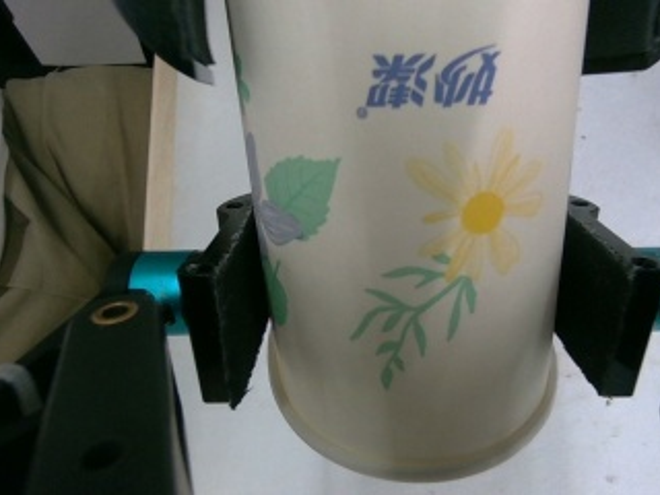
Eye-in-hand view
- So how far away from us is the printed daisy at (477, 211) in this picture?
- Somewhere near 7.1 centimeters.
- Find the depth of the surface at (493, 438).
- Maybe 8.7 centimeters.
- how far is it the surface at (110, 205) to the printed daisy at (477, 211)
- Somewhere around 30.8 centimeters.
